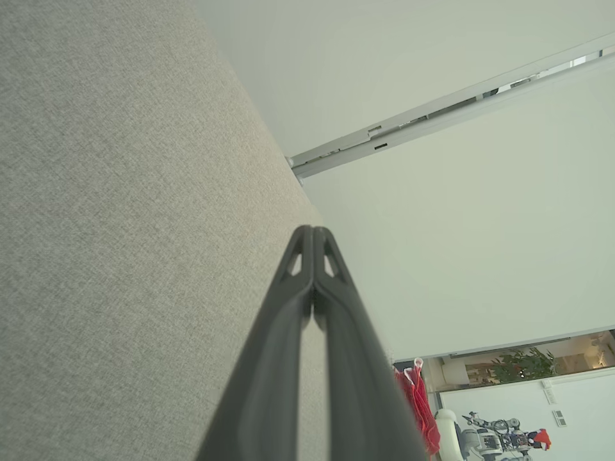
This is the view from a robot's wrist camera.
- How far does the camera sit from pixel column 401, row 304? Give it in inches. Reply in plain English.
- In camera coordinates, pixel column 401, row 304 has a depth of 47.5 in.
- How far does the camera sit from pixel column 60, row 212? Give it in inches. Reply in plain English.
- In camera coordinates, pixel column 60, row 212 has a depth of 6.2 in.
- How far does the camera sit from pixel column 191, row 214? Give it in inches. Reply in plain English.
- In camera coordinates, pixel column 191, row 214 has a depth of 9.6 in.
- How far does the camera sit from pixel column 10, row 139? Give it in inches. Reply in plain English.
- In camera coordinates, pixel column 10, row 139 has a depth of 5.7 in.
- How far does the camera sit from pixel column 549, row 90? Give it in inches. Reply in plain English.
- In camera coordinates, pixel column 549, row 90 has a depth of 26.8 in.
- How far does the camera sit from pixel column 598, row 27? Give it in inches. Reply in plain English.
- In camera coordinates, pixel column 598, row 27 has a depth of 23.0 in.
